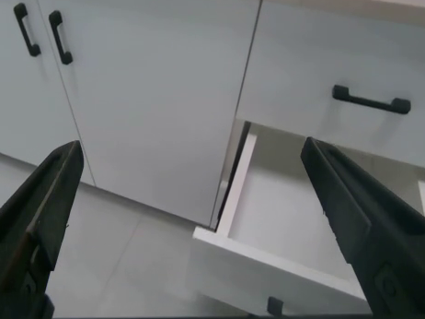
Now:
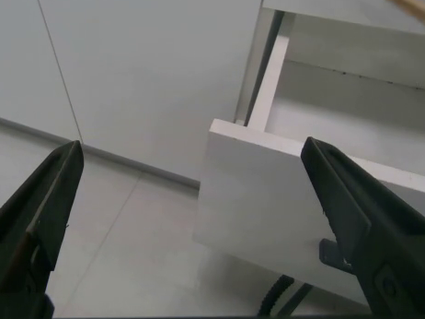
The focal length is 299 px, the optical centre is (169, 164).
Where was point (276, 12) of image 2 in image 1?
[245, 122]
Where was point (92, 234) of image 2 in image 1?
[105, 262]
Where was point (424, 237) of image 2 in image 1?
on the gripper
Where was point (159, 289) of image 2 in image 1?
[161, 308]
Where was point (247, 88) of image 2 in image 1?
[228, 166]
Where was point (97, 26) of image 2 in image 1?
[111, 116]
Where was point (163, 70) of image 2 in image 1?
[163, 149]
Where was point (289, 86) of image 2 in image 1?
[262, 154]
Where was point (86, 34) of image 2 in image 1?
[103, 120]
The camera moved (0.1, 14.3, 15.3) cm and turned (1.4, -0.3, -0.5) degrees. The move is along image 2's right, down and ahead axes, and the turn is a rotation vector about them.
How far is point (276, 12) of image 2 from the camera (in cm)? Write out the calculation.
In image 1: (245, 122)
Lens distortion: small
With the camera's turn undone = (245, 122) rotated by (-1.4, 0.3, 0.5) degrees = (247, 130)
Parallax in y = 130 − 12 = 118 px
Pixels from centre = 130 − 164 = -34 px
Depth = (focal length × move down − pixels from centre × move ahead) / parallax = (299 × 14.3 − (-34) × 15.3) / 118 = (4275.7 − (-520.2)) / 118 = 4795.9 / 118 = 40.6 cm
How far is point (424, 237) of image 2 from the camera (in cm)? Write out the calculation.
In image 1: it moves with the camera, so can't triangulate
Estimated depth ≈ 7.6 cm
